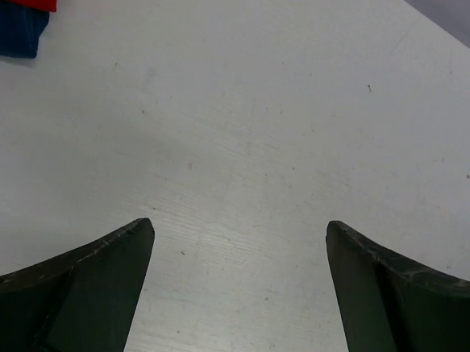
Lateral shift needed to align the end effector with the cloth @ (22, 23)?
left 16.5 centimeters
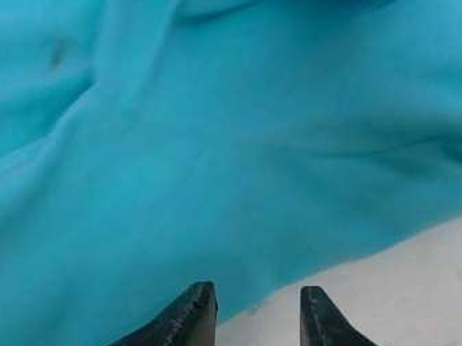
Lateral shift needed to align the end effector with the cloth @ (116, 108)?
left 5.0 centimeters
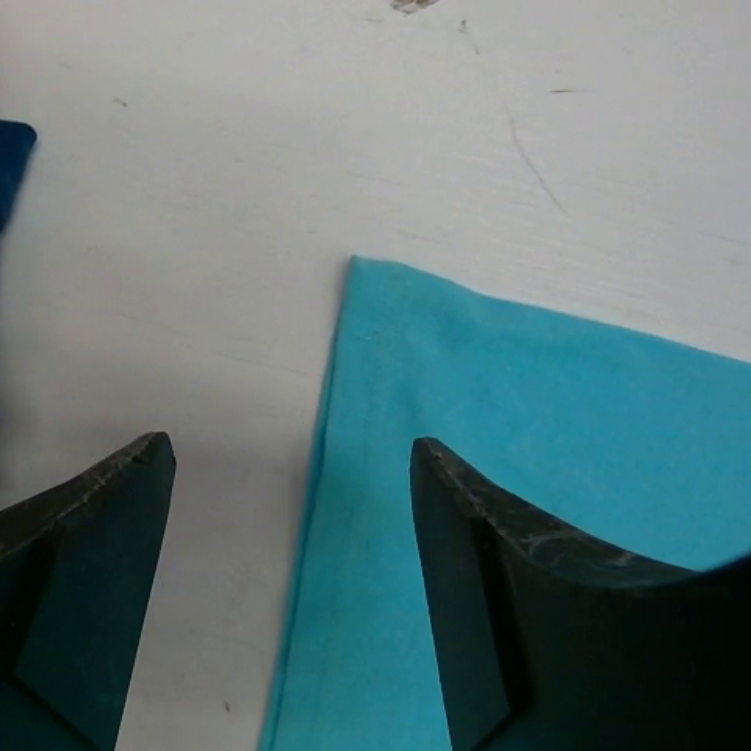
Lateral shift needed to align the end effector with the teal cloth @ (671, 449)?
right 12.8 centimeters
